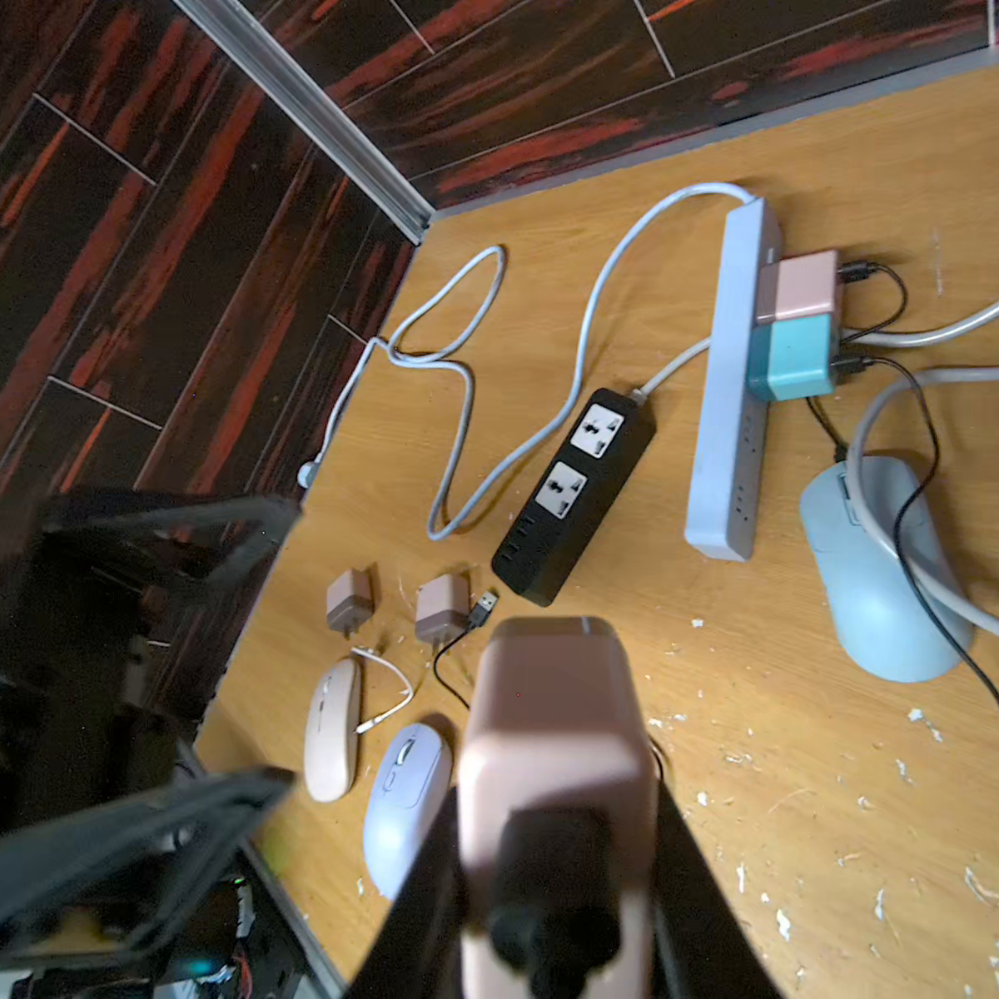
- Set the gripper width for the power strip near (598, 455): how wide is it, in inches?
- around 2.2 in
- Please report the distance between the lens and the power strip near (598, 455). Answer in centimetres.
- around 40.7 cm
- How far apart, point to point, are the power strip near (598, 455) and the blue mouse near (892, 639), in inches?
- around 8.2 in
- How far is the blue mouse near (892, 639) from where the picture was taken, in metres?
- around 0.266 m
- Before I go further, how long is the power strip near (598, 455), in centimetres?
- around 15.8 cm
